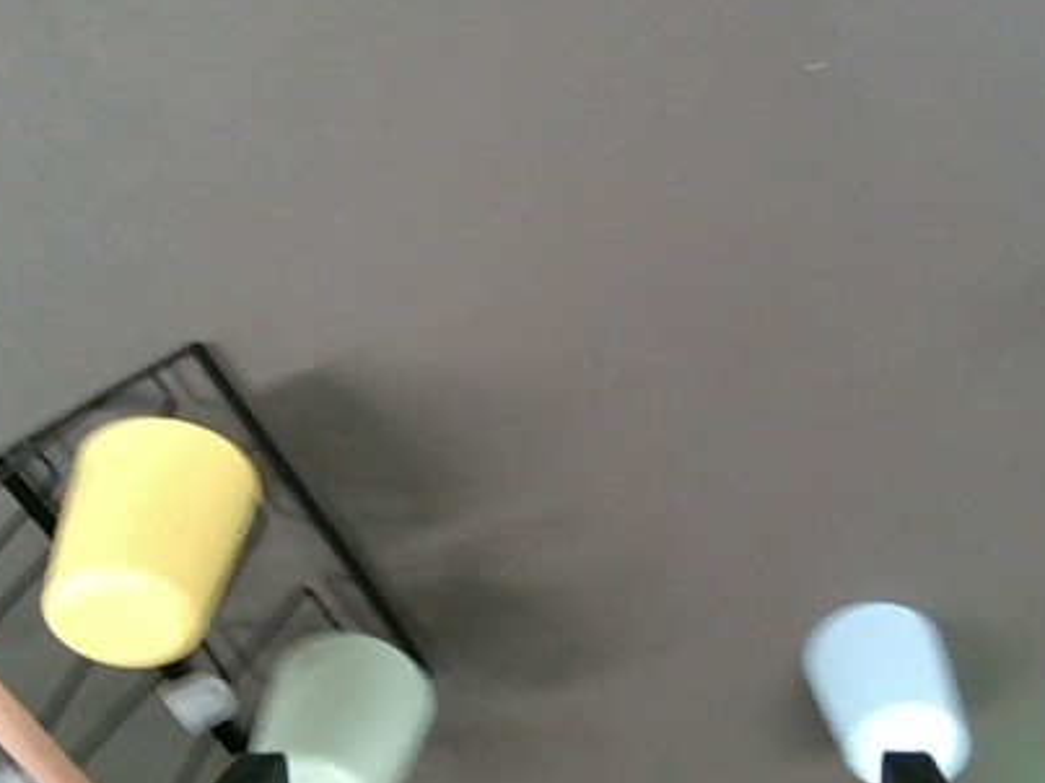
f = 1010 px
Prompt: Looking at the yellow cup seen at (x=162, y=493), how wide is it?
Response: 69 millimeters.

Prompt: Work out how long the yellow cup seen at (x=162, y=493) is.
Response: 105 millimeters.

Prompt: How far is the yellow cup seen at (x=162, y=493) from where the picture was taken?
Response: 410 millimeters.

